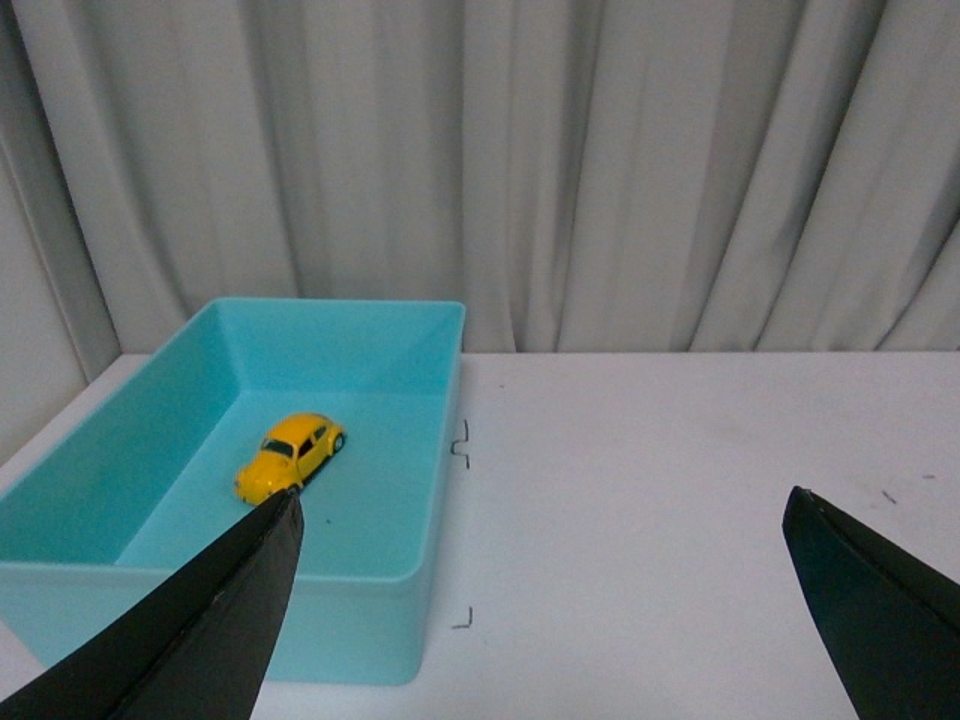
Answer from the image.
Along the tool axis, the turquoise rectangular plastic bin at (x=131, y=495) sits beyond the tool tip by 24.5 centimetres.
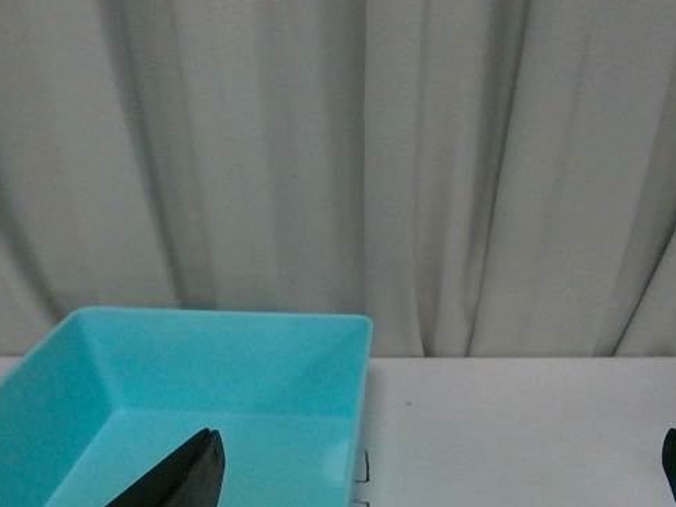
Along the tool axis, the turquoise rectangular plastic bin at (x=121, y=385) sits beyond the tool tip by 30.6 centimetres.
